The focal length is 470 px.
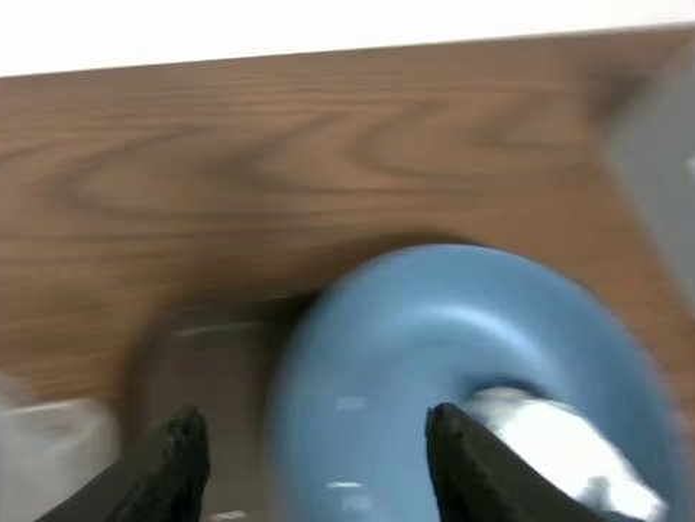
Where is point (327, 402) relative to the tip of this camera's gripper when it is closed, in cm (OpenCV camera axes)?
(-0.3, 4.4, 16.6)

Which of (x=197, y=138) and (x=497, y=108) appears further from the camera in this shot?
(x=497, y=108)

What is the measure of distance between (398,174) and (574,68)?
0.717 ft

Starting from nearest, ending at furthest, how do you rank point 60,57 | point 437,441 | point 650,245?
point 437,441 < point 60,57 < point 650,245

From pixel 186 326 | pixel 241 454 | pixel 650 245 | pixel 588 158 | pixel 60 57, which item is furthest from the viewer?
pixel 588 158

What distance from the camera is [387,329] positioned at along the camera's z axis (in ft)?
0.921

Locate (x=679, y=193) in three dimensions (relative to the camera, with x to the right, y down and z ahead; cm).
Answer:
(22.7, -4.6, 33.7)

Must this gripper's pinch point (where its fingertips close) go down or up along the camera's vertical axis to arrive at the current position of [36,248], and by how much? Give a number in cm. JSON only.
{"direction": "up", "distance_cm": 4.1}

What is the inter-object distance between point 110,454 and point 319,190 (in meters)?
0.202

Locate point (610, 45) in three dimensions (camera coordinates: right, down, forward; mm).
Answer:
(247, -203, 460)

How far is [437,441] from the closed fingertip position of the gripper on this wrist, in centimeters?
2.5

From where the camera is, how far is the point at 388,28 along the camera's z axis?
0.383m

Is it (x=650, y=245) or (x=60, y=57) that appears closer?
(x=60, y=57)

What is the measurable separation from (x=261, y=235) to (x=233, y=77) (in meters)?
0.137

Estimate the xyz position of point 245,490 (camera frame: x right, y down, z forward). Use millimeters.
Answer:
(-53, 118, 237)

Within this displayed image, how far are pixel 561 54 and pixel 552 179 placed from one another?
5.73 inches

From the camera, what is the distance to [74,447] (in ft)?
0.738

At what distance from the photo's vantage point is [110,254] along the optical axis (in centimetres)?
27.6

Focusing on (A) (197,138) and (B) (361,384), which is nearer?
(B) (361,384)

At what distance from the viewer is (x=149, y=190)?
0.299 metres

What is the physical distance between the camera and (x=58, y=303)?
0.257m

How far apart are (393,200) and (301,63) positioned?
13.9cm

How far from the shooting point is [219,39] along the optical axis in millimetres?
343

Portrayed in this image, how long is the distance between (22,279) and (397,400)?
228 mm

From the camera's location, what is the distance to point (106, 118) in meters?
0.315

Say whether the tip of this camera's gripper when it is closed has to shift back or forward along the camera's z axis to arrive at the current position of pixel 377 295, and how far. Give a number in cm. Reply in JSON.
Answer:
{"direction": "forward", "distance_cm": 17.3}

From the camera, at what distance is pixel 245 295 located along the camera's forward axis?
28.2cm
